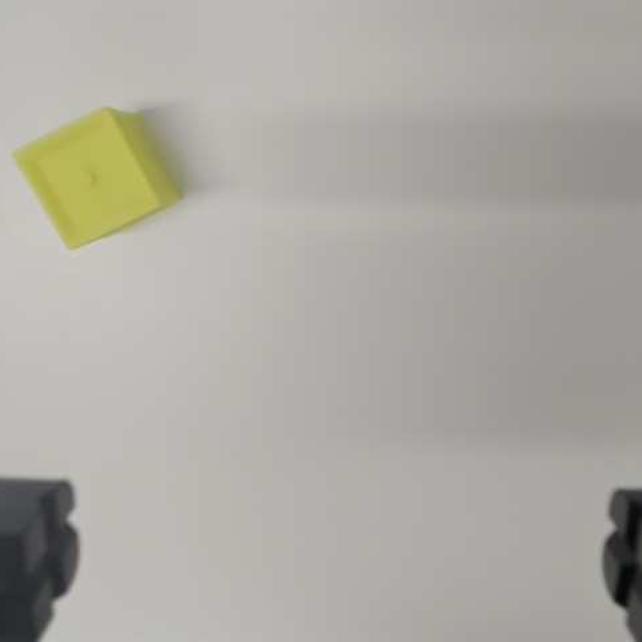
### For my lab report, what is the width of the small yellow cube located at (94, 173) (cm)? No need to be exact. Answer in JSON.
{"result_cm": 6}

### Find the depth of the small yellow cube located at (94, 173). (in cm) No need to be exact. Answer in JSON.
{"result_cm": 34}

